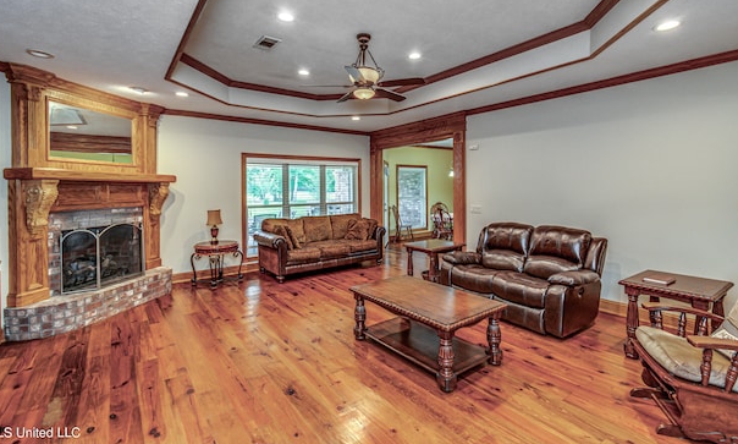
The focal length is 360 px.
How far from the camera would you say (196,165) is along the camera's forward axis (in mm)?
5665

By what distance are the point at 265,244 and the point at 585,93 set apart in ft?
16.1

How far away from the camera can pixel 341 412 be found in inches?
91.2

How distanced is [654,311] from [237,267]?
5.57 meters

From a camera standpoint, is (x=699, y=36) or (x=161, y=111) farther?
(x=161, y=111)

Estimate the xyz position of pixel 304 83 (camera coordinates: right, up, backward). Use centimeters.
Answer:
(-88, 190, -492)

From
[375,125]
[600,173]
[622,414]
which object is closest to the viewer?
[622,414]

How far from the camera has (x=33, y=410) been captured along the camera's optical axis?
7.79 ft

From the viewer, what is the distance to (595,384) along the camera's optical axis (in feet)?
8.49

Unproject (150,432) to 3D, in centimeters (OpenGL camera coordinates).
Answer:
(-129, -124, -214)

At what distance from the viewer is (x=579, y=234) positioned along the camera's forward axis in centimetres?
381

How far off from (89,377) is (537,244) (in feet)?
14.4

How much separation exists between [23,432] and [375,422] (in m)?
2.09

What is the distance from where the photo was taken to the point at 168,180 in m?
5.01

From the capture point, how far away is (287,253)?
5.50 meters

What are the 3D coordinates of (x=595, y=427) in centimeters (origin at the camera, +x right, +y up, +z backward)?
(136, -123, -213)

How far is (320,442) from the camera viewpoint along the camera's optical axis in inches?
80.9

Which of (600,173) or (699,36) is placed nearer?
(699,36)

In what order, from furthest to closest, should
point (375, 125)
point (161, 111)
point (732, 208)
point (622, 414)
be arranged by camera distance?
point (375, 125), point (161, 111), point (732, 208), point (622, 414)

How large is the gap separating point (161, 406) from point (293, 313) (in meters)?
1.84

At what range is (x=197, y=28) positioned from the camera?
3.20m

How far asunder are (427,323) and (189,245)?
4.44m

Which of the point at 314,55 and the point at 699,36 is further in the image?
the point at 314,55
